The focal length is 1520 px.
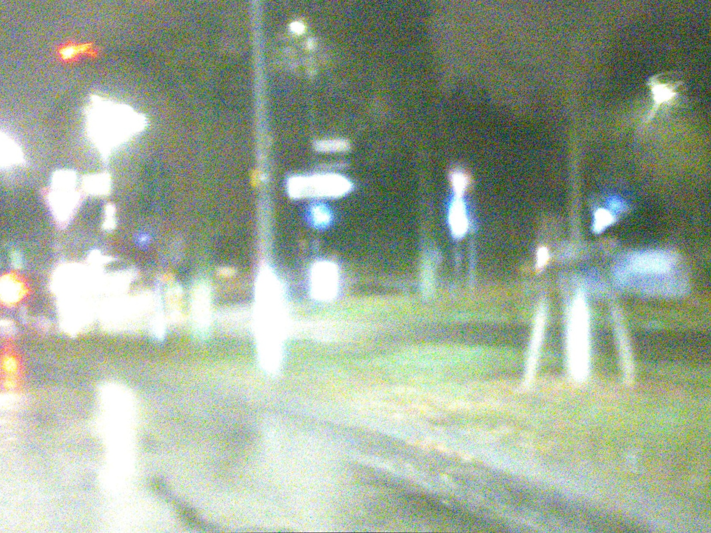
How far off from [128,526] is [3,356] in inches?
963

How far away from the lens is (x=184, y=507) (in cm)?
904

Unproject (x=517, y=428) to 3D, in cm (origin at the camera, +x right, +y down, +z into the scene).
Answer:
(127, 126, 1190)

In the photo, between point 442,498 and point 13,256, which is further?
point 13,256

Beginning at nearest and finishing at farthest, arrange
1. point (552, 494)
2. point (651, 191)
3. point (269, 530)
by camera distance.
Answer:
point (269, 530) → point (552, 494) → point (651, 191)

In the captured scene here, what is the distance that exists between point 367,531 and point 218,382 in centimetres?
869

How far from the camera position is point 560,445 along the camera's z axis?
10988 millimetres

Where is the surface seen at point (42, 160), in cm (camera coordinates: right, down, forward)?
(-563, -190, 2730)

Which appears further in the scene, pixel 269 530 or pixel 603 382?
pixel 603 382

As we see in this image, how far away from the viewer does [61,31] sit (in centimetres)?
2434

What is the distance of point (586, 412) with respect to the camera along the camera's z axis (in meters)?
12.9

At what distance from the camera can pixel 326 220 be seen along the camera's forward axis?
120 ft

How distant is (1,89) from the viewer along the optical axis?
2701 centimetres

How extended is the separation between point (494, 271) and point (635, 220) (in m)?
24.5

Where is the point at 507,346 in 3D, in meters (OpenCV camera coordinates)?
(1.96, 1.03, 19.68)

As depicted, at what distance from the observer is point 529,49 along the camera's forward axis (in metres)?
14.4

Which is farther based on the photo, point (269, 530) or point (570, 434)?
point (570, 434)

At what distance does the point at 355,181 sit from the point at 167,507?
89.5 ft

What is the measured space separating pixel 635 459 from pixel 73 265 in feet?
61.4

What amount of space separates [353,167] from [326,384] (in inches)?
800

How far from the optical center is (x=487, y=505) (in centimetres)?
916

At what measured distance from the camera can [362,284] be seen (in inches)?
1436

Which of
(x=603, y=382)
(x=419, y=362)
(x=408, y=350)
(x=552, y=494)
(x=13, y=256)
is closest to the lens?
(x=552, y=494)
